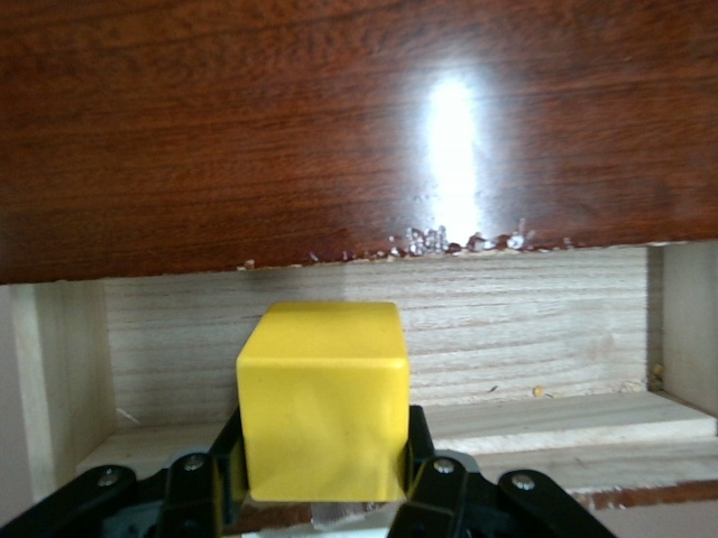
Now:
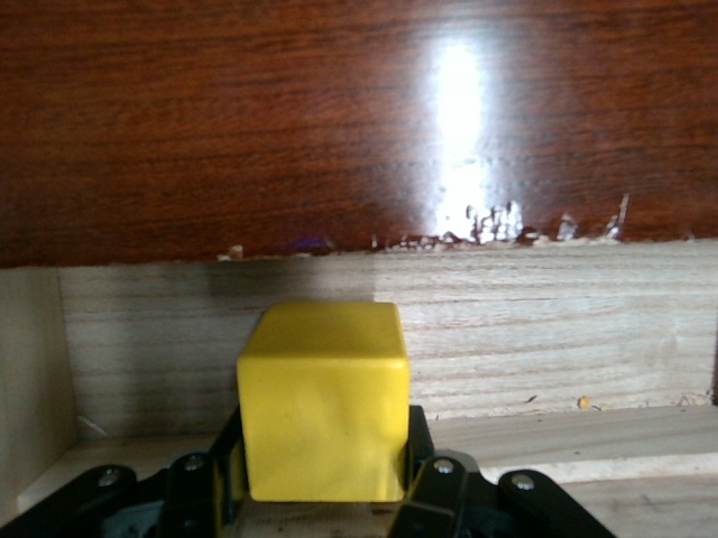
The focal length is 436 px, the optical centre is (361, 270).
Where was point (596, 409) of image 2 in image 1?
[549, 397]
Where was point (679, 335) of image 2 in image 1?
[614, 332]
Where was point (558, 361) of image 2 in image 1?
[513, 356]
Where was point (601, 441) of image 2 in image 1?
[548, 419]
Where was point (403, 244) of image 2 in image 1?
[365, 257]
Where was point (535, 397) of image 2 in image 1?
[496, 387]
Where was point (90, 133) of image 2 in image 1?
[151, 186]
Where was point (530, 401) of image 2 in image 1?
[492, 391]
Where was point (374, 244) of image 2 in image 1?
[345, 257]
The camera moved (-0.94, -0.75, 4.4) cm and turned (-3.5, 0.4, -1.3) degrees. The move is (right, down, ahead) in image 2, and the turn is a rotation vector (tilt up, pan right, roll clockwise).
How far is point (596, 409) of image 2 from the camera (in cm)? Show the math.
In image 1: (549, 397)
Lens distortion: small
With the camera's turn undone = (549, 397) rotated by (3.5, -0.4, 1.3) degrees = (540, 372)
Parallax in x = 540 - 596 = -56 px
Pixels from centre = 540 - 361 = 179 px
Depth = (focal length × move right - pixels from centre × move ahead) / parallax = (436 × (-0.94) - 179 × 4.4) / (-56) = (-409.84 - 787.6) / (-56) = -1197.44 / (-56) = 21.4 cm
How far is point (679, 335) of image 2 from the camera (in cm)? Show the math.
In image 1: (614, 332)
Lens distortion: small
With the camera's turn undone = (614, 332) rotated by (3.5, -0.4, 1.3) degrees = (607, 310)
Parallax in x = 607 - 679 = -72 px
Pixels from centre = 607 - 361 = 246 px
Depth = (focal length × move right - pixels from centre × move ahead) / parallax = (436 × (-0.94) - 246 × 4.4) / (-72) = (-409.84 - 1082.4) / (-72) = -1492.24 / (-72) = 20.7 cm
